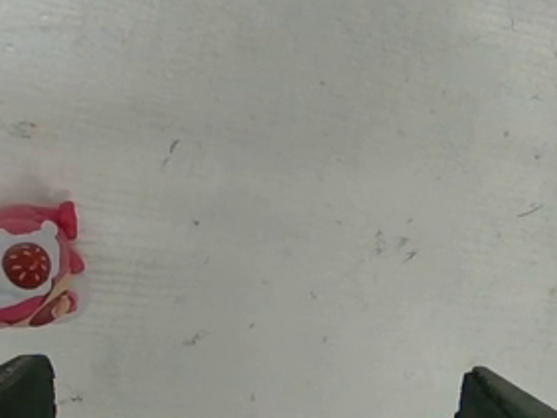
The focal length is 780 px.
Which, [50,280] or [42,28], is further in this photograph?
[42,28]

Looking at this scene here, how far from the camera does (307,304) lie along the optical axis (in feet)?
1.06

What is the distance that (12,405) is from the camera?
0.12 meters

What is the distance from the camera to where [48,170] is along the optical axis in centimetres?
27.6

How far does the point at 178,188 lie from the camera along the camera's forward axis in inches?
11.57

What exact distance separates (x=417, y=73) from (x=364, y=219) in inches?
2.43

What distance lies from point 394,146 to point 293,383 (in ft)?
0.36

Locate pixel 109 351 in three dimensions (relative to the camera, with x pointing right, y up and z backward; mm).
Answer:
(-66, -56, -300)

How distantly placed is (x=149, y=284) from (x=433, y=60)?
14.3 cm

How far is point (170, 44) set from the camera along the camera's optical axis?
0.28 metres

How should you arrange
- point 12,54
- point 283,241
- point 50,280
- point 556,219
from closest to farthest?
point 50,280, point 12,54, point 283,241, point 556,219

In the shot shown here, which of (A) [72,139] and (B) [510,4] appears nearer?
(A) [72,139]

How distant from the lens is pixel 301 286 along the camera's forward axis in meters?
0.32

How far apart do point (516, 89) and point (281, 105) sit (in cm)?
10.5

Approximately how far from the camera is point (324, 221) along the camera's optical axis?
12.50 inches

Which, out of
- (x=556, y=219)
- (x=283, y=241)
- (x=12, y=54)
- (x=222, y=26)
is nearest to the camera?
(x=12, y=54)

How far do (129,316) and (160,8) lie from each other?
11.4 cm

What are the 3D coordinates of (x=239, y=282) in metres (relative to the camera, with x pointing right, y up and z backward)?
(-0.015, -0.030, -0.311)

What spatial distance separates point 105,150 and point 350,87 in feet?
0.32

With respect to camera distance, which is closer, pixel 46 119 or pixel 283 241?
pixel 46 119

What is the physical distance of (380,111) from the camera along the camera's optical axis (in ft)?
1.03

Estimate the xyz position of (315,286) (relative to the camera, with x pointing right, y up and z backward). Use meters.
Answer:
(0.015, -0.033, -0.323)

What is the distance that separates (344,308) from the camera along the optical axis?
1.083 feet
